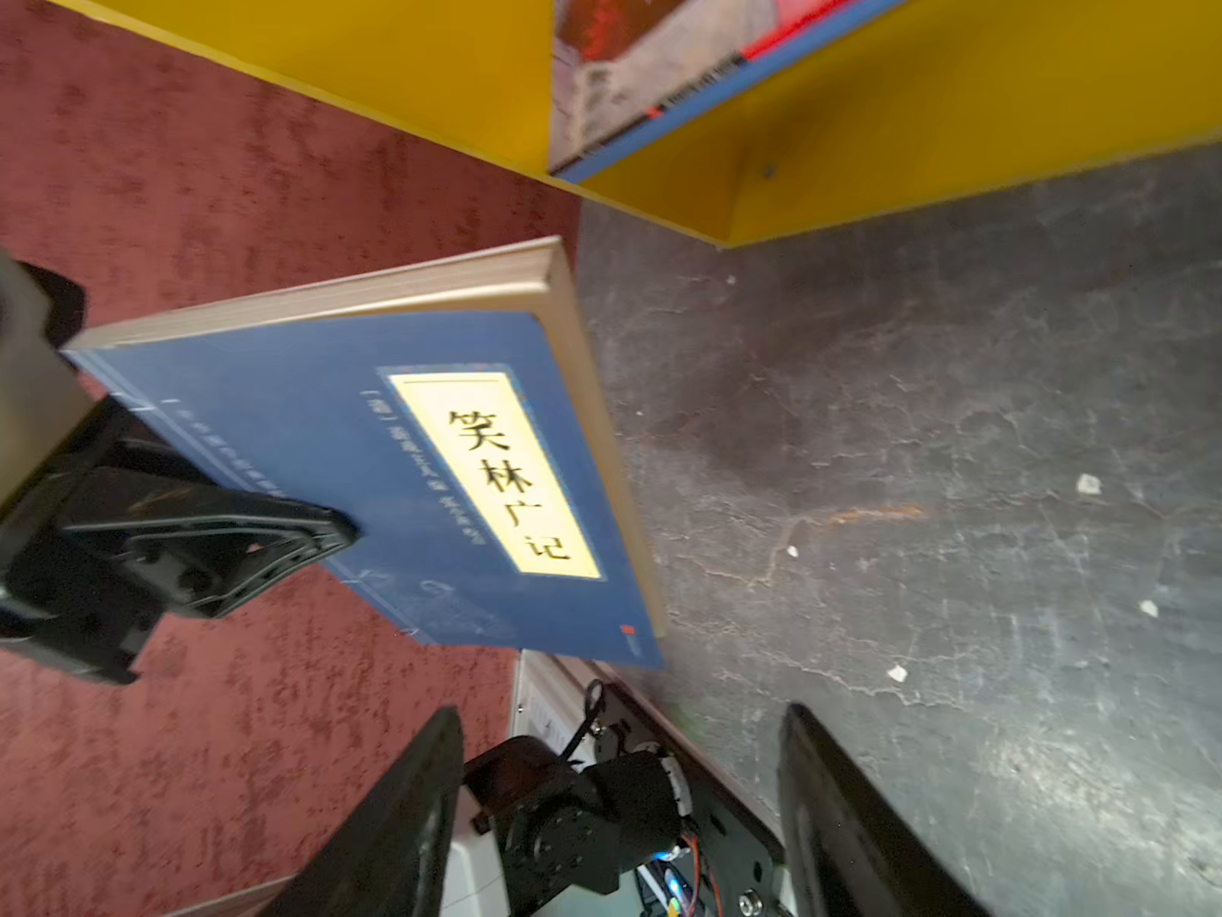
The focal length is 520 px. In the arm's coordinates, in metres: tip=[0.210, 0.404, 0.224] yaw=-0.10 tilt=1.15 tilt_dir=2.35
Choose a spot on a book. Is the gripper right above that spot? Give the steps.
Book: pixel (404, 476)
Spot straight below the gripper: (1075, 627)
Offset right in the picture ≈ -0.075 m
Offset up in the picture ≈ 0.051 m
Picture right, in the arm's axes = (cos(yaw), sin(yaw)) = (cos(-0.10), sin(-0.10)) = (0.995, -0.100)
Picture up, in the arm's axes = (-sin(yaw), cos(yaw)) = (0.100, 0.995)
Move = offset right × picture right + offset up × picture up = -0.075 × (0.995, -0.100) + 0.051 × (0.100, 0.995) = (-0.070, 0.058) m
Goal = tip + move = (0.210, 0.404) + (-0.070, 0.058) = (0.140, 0.462) m
Length of the move = √((-0.070)² + 0.058²) = 0.091 m
Lined up (within 0.02 m)? 0.091 ≥ 0.02, so no
